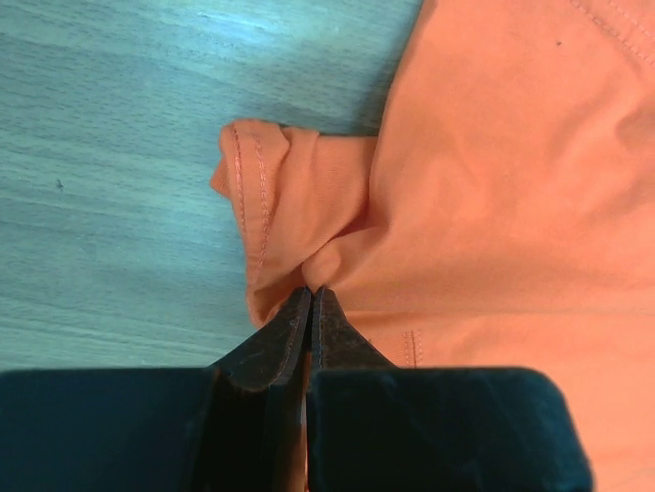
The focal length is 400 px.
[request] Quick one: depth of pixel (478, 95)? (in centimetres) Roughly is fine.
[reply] around 15 cm
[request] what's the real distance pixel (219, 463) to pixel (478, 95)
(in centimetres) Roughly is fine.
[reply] around 15 cm
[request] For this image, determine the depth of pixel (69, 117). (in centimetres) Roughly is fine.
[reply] around 14 cm
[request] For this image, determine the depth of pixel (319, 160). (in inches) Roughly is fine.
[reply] around 6 in
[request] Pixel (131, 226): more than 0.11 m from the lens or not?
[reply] yes
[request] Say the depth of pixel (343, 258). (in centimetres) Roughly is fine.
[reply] around 15 cm
